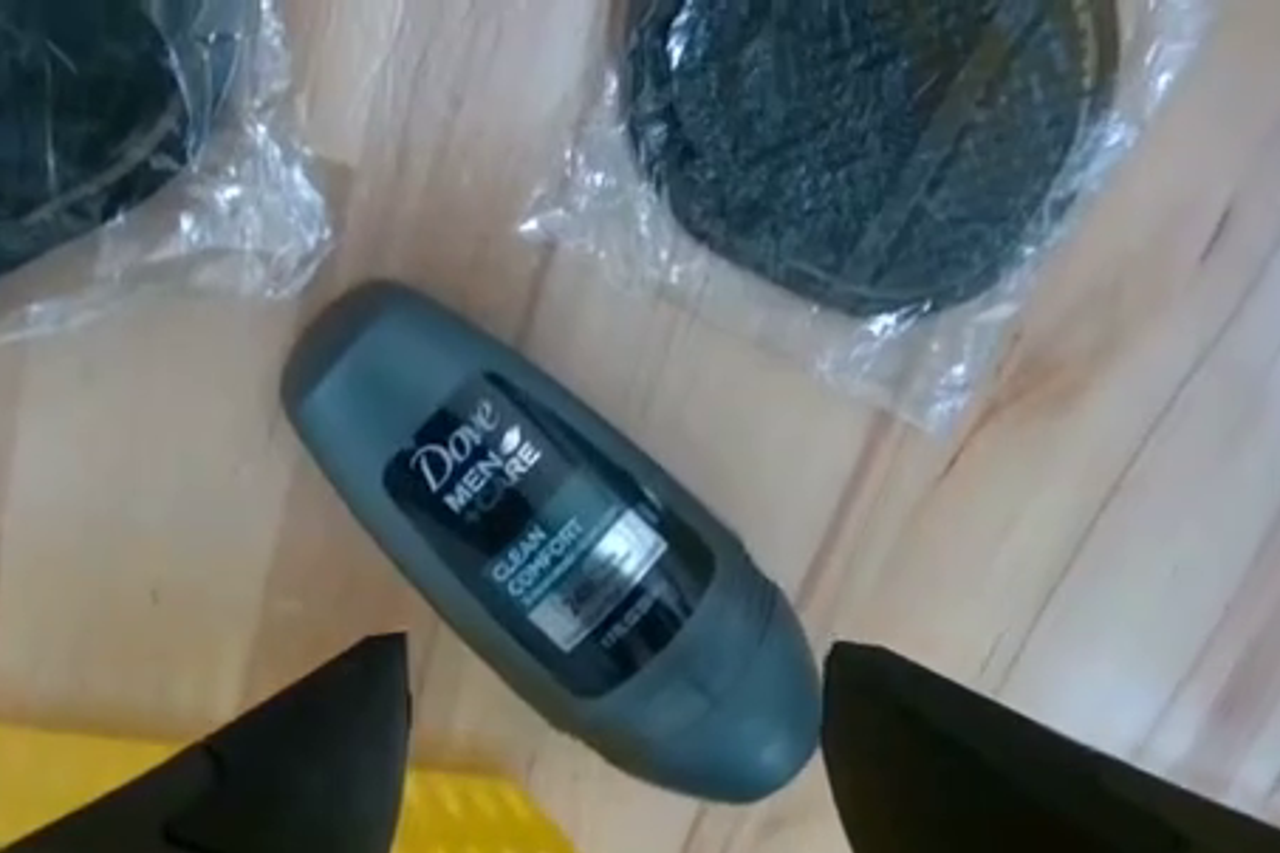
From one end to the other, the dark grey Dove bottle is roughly 11.3 cm.
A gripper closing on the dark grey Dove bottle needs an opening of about 4.2 cm.
